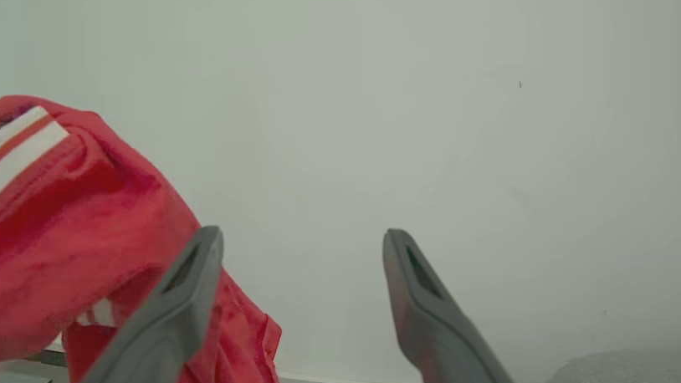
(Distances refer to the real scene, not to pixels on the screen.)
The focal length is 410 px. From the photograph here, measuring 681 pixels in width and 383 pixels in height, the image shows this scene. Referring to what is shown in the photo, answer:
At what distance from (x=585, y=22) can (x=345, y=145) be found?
1.141ft

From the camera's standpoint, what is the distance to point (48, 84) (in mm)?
705

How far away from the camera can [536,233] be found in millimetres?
622

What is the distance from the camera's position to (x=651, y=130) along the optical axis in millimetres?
561

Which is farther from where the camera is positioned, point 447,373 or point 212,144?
point 212,144

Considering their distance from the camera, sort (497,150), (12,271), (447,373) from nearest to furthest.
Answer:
(447,373) → (12,271) → (497,150)

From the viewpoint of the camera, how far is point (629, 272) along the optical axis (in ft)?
2.01

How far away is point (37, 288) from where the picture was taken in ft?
0.42

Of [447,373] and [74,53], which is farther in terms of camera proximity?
[74,53]

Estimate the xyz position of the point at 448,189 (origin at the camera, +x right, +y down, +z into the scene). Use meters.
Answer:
(0.160, -0.003, 0.628)

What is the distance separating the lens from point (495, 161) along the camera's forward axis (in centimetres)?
60.7

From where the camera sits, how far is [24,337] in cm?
12.1

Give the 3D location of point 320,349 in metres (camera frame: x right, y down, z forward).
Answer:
(-0.039, 0.297, 0.745)

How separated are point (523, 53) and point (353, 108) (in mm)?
237

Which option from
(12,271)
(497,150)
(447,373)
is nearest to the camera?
(447,373)

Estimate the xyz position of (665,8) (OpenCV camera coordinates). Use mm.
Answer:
(395, -223, 523)

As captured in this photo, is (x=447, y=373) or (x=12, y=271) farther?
(x=12, y=271)

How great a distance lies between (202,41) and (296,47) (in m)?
0.15

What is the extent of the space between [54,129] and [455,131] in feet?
1.76

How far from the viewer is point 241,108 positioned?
653 millimetres

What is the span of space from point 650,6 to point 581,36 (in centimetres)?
8.1

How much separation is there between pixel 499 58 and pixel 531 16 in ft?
0.20

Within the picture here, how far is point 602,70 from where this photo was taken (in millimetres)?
553
